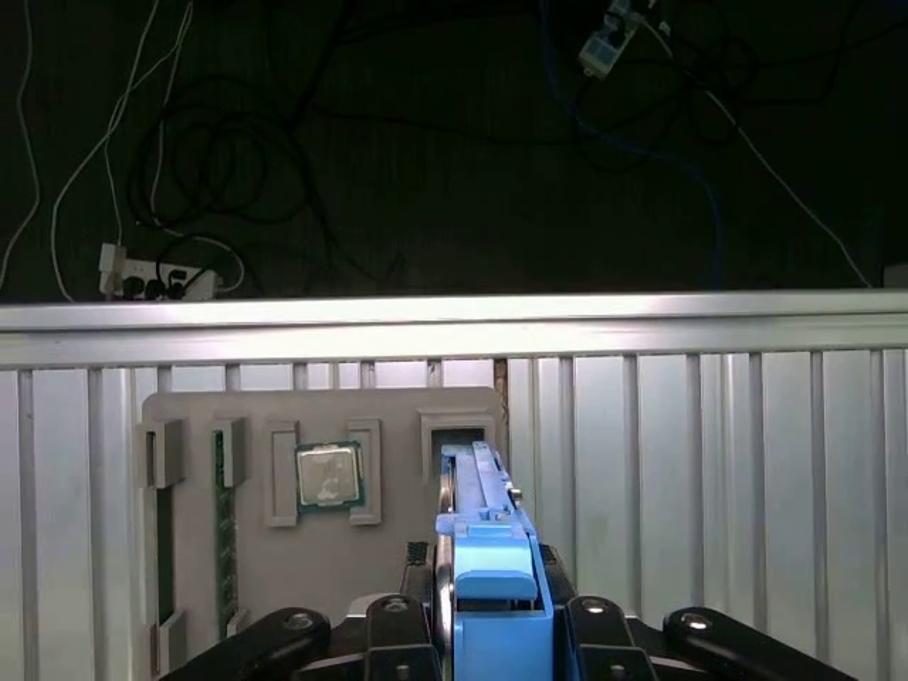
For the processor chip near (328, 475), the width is 3.5 centimeters.
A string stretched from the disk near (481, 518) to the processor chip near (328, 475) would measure 17.4 centimeters.
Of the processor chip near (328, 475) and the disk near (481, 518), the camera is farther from the processor chip.
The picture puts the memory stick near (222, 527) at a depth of 30.2 centimeters.
